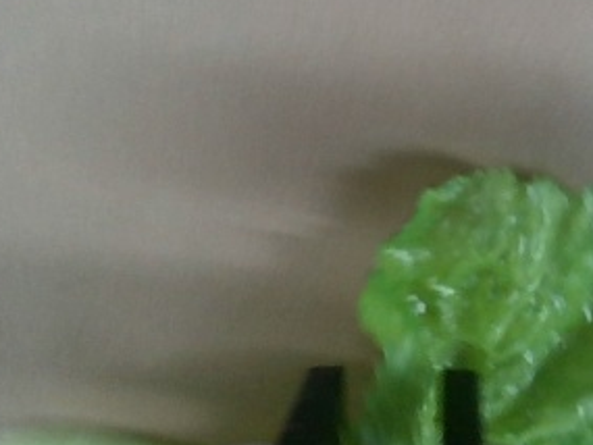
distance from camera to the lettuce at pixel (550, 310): 177 mm
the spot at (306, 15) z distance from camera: 176 mm
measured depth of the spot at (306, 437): 140 mm
